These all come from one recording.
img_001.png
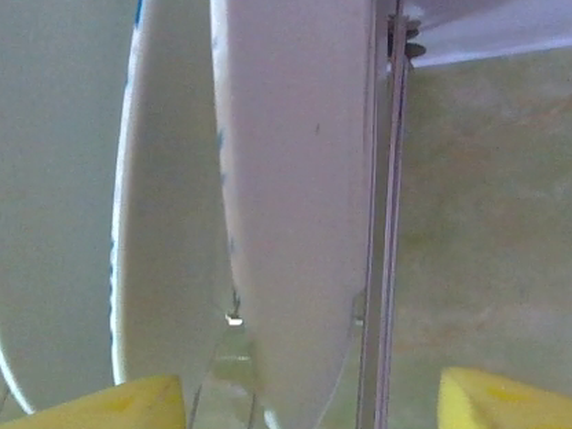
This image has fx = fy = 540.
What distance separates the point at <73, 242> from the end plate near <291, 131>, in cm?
5.2
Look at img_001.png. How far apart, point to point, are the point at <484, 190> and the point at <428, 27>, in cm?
11.1
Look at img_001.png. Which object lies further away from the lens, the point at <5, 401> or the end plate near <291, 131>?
point at <5, 401>
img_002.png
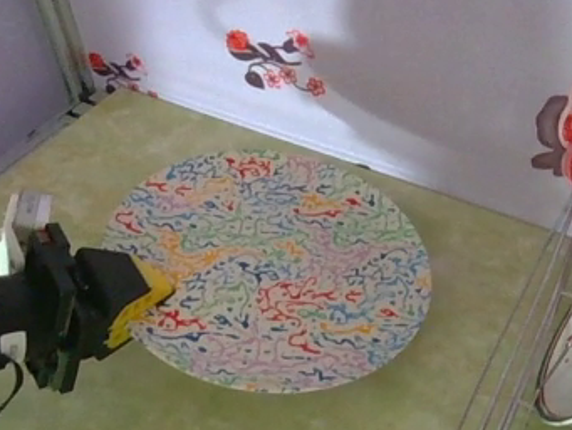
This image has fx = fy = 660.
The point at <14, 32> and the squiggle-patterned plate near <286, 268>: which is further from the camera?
point at <14, 32>
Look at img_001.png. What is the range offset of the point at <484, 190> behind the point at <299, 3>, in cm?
20.6
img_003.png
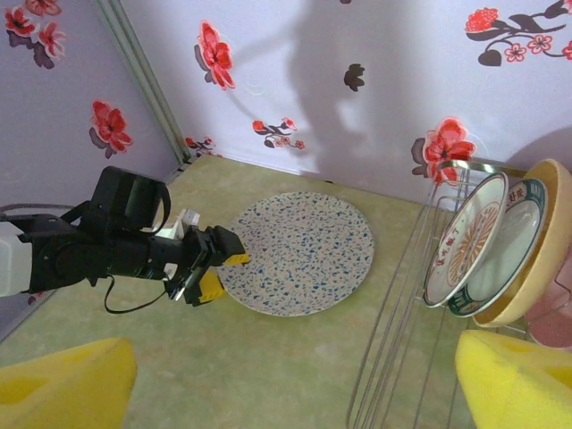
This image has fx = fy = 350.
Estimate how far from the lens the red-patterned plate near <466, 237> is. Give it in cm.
45.1
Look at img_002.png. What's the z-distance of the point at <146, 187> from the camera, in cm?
54.7
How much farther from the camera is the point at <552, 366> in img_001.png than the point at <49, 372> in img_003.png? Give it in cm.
15.2
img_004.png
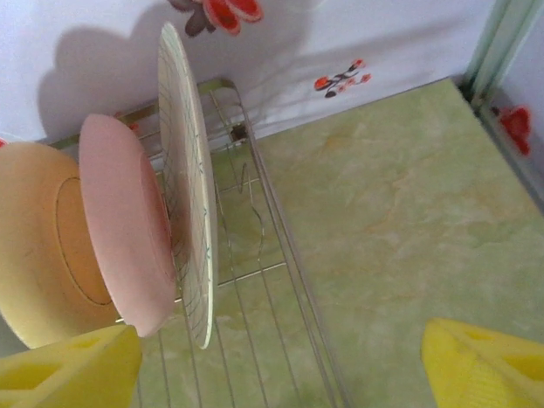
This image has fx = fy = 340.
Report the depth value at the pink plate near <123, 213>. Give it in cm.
23.1
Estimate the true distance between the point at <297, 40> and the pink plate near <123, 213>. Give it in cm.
24.2
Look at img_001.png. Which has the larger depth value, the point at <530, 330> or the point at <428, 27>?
point at <428, 27>
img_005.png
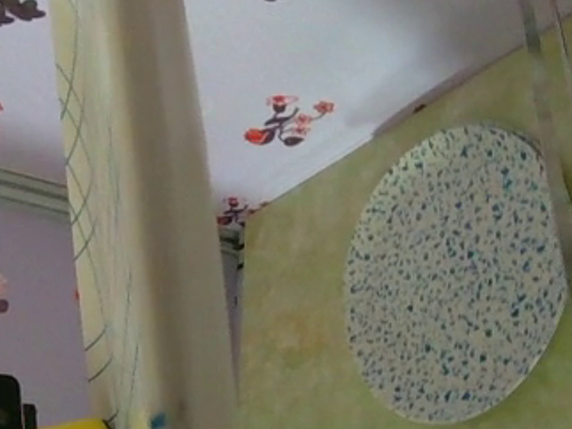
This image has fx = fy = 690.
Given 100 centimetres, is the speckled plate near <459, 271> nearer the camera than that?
Yes.
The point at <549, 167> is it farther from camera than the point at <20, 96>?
No.
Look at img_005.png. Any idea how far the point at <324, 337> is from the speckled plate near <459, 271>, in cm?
20.3
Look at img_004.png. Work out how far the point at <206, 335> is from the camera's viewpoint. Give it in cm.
21.8
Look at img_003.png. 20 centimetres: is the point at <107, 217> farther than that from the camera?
Yes.
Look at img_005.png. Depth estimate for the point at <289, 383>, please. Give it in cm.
77.8
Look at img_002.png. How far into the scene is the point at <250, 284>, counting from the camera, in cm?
49.0
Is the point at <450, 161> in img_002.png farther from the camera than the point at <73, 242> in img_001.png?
Yes.
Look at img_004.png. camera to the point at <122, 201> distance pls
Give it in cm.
23.3
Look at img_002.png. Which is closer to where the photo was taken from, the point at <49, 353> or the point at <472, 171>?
point at <49, 353>
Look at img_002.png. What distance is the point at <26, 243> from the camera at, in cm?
44.0
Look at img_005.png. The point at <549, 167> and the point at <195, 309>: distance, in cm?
51.2
